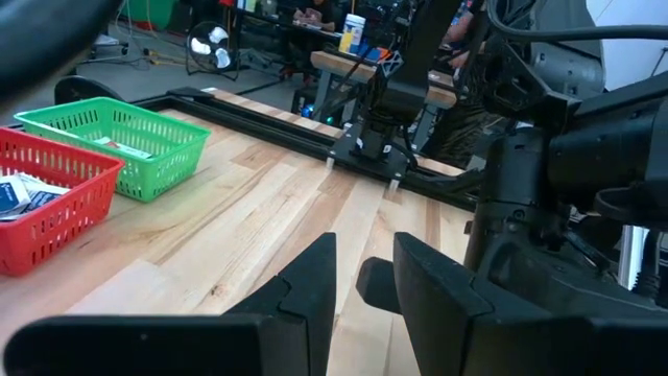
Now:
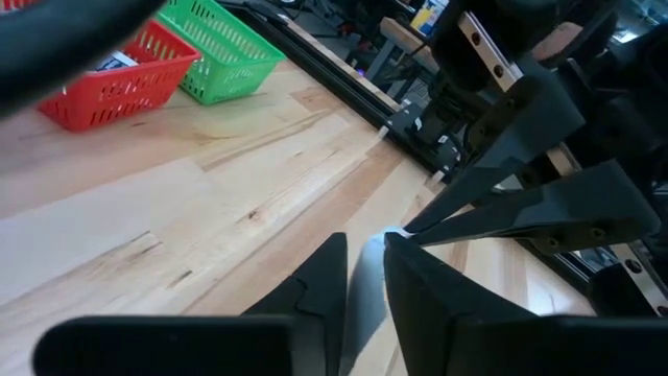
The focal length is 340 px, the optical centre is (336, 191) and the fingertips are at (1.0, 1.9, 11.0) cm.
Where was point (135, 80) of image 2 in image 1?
[71, 205]
